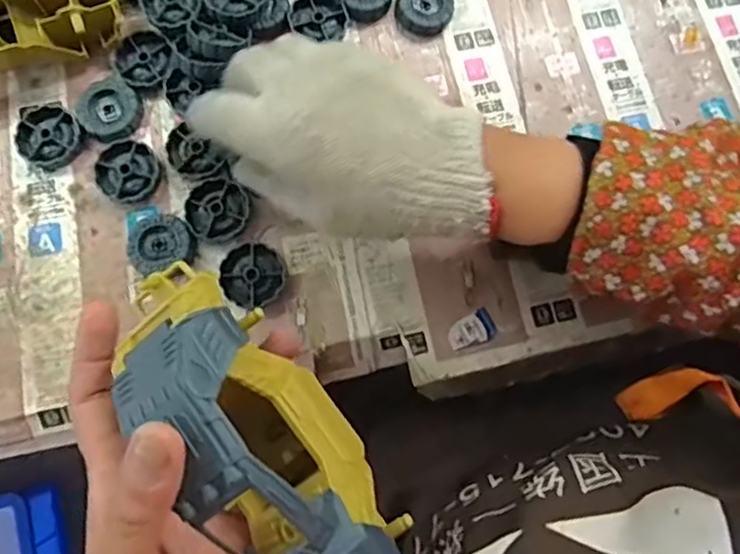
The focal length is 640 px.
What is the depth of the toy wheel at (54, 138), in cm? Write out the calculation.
Edge pixels: (14, 138), (86, 138)
Physical span ~ 4.6 cm
Apparent span = 86 - 14 = 72 px
Depth = focal length * physical span / apparent span = 640 * 4.6 / 72 = 40.9 cm
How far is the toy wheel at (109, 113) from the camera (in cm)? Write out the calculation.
Edge pixels: (74, 109), (143, 109)
Physical span ~ 4.4 cm
Apparent span = 143 - 74 = 69 px
Depth = focal length * physical span / apparent span = 640 * 4.4 / 69 = 40.8 cm
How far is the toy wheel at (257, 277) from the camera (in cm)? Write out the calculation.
Edge pixels: (219, 275), (288, 275)
Physical span ~ 4.2 cm
Apparent span = 288 - 219 = 69 px
Depth = focal length * physical span / apparent span = 640 * 4.2 / 69 = 39.0 cm
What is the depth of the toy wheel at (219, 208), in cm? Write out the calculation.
Edge pixels: (184, 212), (253, 212)
Physical span ~ 4.3 cm
Apparent span = 253 - 184 = 69 px
Depth = focal length * physical span / apparent span = 640 * 4.3 / 69 = 39.9 cm
